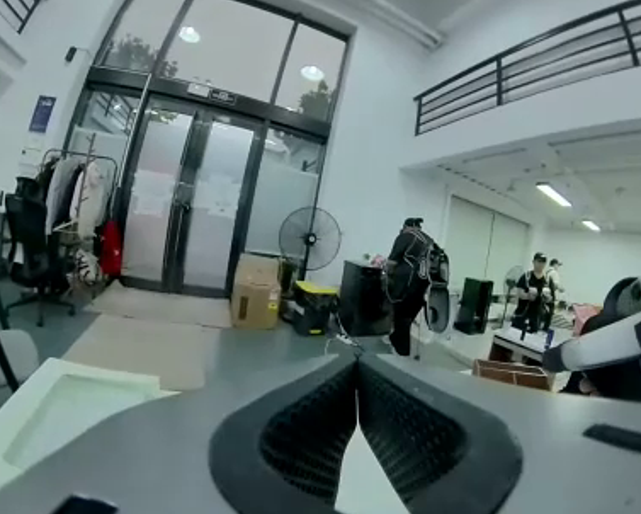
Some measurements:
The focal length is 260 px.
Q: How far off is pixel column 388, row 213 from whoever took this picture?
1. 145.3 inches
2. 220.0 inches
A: 1.
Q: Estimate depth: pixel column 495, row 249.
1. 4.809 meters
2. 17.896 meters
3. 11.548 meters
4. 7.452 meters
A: 1.
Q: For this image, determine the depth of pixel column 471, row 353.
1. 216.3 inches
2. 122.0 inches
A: 2.
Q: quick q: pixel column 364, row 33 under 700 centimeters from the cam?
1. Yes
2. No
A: 1.
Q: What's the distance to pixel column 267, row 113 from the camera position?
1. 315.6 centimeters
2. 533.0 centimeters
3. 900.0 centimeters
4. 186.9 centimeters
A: 1.
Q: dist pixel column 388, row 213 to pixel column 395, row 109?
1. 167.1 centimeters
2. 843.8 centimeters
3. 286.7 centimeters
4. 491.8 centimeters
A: 1.
